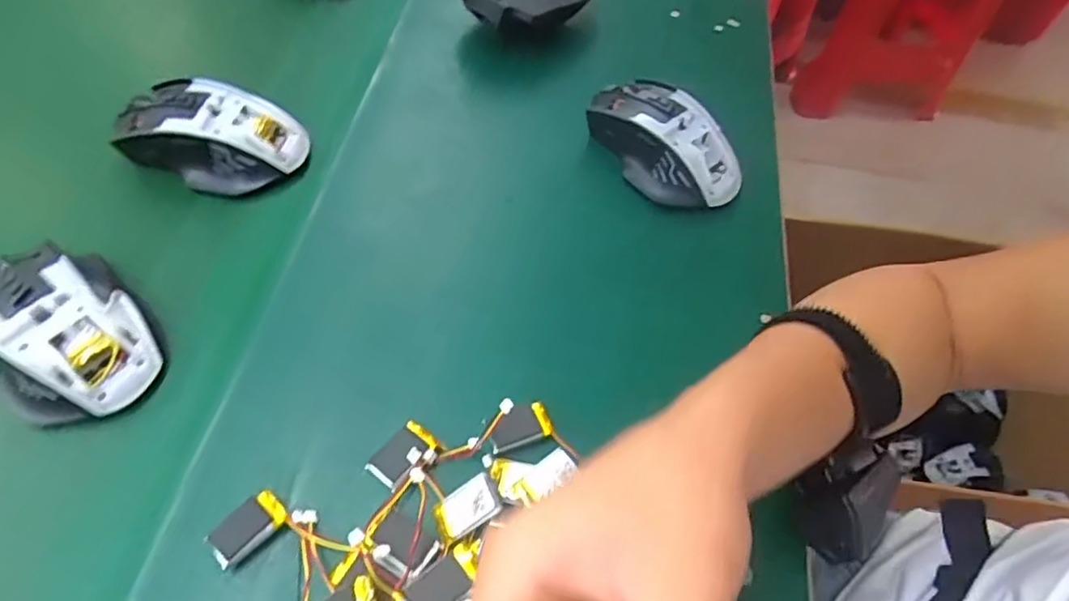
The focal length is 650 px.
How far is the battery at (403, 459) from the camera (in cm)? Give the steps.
Edges: (380, 482), (430, 432)
True span ≈ 3.4 cm
Apparent span = √((430 - 380)² + (482 - 432)²) = 71 px
Depth = focal length · true span / apparent span = 650 · 3.4 / 71 = 31.1 cm
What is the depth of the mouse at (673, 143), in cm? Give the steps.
Edges: (620, 85), (715, 208)
True span ≈ 10.4 cm
Apparent span = √((715 - 620)² + (208 - 85)²) = 155 px
Depth = focal length · true span / apparent span = 650 · 10.4 / 155 = 43.6 cm
